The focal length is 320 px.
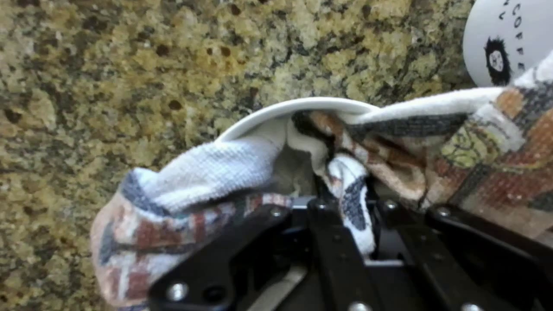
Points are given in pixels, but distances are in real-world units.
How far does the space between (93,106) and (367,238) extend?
174 millimetres

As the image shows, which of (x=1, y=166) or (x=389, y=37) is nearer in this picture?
(x=389, y=37)

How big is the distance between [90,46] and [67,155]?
0.235ft

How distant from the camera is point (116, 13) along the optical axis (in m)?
0.18

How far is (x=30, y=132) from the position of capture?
0.20 m

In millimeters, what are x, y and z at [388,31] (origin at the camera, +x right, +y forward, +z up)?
(61, 177, 70)

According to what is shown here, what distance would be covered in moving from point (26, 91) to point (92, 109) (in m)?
0.04

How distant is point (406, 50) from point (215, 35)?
0.355ft

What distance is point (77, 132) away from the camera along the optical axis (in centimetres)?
19.9

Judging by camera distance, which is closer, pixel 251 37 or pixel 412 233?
pixel 412 233

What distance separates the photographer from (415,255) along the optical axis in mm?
90

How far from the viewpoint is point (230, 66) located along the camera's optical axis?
18.4cm

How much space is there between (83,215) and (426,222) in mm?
215

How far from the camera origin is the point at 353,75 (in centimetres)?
18.5

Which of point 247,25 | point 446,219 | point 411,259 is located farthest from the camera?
point 247,25

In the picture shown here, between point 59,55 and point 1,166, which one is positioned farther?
point 1,166

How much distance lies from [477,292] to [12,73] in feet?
0.81

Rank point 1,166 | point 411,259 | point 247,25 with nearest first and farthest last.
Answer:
point 411,259 < point 247,25 < point 1,166

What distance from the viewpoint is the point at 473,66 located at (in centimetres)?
16.8

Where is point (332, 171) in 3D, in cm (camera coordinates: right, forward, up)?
(2.6, 15.6, -0.7)

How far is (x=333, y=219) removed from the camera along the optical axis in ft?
0.38

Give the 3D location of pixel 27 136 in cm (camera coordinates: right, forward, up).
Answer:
(-16.0, 20.1, 1.2)

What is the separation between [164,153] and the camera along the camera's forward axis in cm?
20.2
